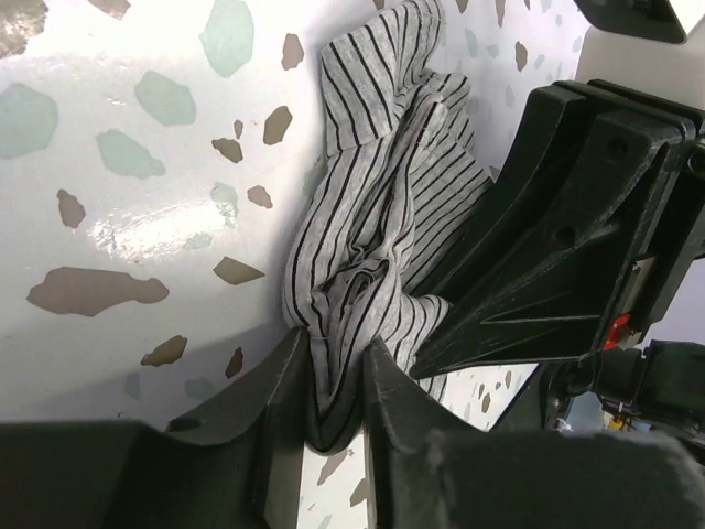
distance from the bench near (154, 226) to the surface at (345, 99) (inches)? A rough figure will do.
About 3 inches.
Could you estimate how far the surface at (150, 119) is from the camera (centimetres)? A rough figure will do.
About 11 centimetres.
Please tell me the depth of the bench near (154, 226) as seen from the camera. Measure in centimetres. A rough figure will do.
About 11 centimetres.
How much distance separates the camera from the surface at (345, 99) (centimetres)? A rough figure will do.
About 14 centimetres.
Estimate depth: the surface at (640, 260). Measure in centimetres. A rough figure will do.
About 16 centimetres.
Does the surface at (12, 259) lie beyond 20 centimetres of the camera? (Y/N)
N.
